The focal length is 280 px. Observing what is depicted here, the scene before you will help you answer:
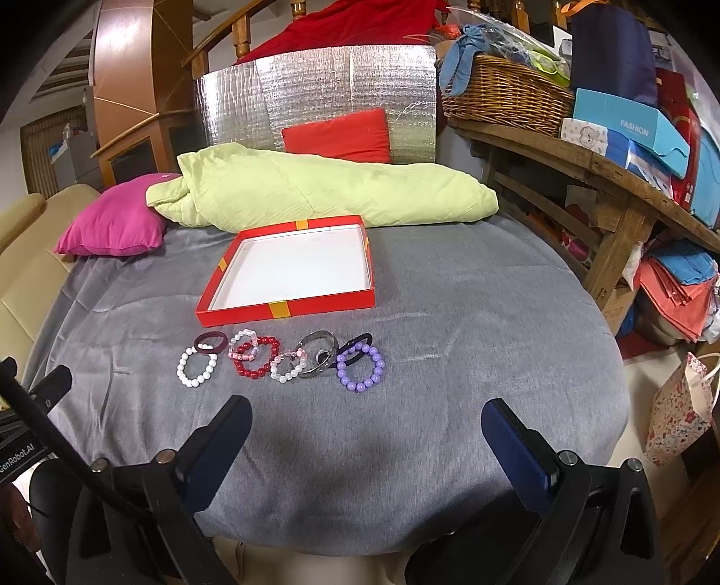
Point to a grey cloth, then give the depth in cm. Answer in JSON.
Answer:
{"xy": [450, 315], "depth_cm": 35.8}

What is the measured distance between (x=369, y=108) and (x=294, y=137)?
320mm

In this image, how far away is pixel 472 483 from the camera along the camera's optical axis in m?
0.210

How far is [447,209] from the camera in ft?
1.777

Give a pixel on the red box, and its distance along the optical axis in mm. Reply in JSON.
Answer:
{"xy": [288, 310], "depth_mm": 362}

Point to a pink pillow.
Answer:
[112,224]

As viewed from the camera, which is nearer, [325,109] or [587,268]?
[587,268]

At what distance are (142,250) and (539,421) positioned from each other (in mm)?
896

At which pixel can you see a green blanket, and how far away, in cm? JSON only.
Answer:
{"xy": [314, 189], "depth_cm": 53.6}

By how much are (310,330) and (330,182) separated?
0.357 meters

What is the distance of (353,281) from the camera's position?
41.6 centimetres

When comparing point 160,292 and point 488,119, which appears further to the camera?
point 488,119

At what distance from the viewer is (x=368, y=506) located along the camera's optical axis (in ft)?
0.665

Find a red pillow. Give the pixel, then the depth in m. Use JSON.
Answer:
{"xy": [338, 133], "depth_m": 0.883}

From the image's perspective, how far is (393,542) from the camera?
194mm

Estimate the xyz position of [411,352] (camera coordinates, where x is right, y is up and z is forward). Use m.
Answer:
(0.054, -0.040, 0.316)

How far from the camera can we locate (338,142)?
89.4cm

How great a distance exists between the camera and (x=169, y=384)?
11.47 inches

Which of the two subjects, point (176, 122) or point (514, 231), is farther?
point (176, 122)

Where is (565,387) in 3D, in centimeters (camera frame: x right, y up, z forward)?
(24.6, -8.5, 26.5)

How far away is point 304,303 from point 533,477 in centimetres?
33.1

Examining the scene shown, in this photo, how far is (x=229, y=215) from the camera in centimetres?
54.1
